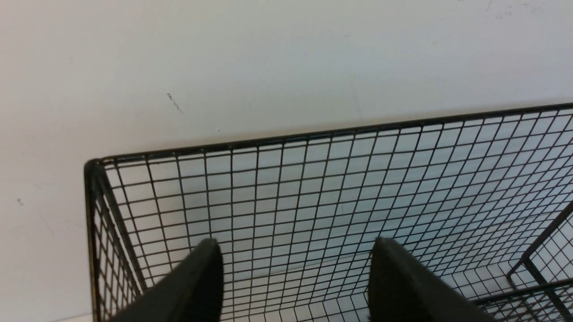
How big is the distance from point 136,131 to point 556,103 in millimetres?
308

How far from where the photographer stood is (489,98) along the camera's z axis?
29.3cm

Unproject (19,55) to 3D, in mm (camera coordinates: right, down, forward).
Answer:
(-126, -52, 190)

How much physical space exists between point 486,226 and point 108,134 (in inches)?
13.66

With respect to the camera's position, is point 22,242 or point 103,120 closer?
point 103,120

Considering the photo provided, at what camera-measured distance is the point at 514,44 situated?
0.865ft

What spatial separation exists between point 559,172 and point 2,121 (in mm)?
414

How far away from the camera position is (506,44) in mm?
262

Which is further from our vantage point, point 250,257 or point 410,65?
point 250,257

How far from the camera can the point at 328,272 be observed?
0.389 m

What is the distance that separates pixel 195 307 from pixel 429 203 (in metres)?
0.299

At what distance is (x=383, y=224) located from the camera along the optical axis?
35.8cm

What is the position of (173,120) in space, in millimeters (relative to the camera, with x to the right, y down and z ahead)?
(-68, -27, 238)

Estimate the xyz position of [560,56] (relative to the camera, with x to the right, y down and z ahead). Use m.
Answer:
(0.190, -0.077, 0.282)

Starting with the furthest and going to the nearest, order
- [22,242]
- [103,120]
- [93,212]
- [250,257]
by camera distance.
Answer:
[250,257] > [22,242] > [103,120] > [93,212]

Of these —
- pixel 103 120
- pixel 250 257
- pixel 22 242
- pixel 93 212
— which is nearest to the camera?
pixel 93 212

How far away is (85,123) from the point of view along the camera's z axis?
0.225 metres

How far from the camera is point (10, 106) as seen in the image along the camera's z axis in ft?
0.678

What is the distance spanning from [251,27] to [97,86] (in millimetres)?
86

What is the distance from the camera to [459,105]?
29.0cm

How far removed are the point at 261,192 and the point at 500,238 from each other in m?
0.264

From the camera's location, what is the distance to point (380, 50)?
0.239 meters
